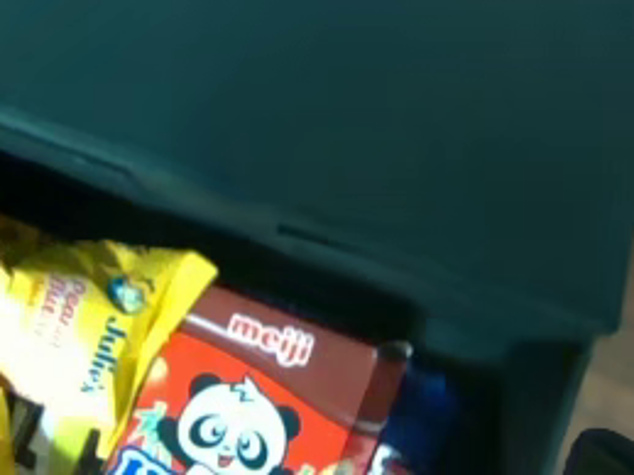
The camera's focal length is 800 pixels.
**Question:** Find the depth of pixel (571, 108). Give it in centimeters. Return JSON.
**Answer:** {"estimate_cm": 22.5}

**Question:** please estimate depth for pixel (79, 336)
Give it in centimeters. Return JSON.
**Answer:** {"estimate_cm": 21.1}

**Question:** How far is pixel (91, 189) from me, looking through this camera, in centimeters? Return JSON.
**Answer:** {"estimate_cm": 25.2}

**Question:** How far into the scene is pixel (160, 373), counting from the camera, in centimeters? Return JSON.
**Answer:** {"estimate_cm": 22.0}

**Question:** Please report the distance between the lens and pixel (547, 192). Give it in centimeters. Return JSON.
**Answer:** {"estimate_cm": 20.9}

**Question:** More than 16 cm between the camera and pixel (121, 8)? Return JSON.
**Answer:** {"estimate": true}

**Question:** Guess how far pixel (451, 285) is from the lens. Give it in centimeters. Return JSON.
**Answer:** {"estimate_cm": 19.6}

